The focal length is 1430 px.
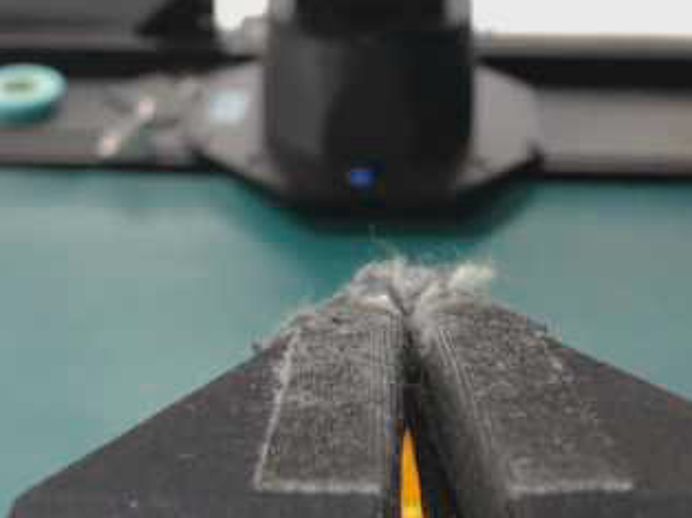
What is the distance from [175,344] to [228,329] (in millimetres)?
26

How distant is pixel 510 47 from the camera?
0.86m

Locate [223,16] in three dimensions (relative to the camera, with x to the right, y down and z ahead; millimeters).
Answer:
(-80, -158, 936)

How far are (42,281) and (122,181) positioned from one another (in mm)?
102

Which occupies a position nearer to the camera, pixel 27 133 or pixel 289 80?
pixel 289 80

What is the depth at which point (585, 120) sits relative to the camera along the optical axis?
815 mm

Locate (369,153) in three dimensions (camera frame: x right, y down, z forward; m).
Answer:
(0.011, -0.052, 0.706)

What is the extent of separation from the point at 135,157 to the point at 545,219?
0.22 metres

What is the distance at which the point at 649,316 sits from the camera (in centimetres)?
65.9

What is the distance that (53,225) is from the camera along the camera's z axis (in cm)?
72.9

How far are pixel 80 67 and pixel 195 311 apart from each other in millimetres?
261

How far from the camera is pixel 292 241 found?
0.72 metres

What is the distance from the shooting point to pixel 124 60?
2.832ft

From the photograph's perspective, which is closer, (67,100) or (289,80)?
(289,80)

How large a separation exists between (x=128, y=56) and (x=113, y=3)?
30.73 inches

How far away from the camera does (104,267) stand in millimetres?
696

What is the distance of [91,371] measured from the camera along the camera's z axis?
62.3 cm

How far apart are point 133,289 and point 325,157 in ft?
0.38

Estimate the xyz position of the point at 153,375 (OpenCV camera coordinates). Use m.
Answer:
(-0.083, 0.051, 0.620)

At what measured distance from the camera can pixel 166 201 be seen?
754 mm
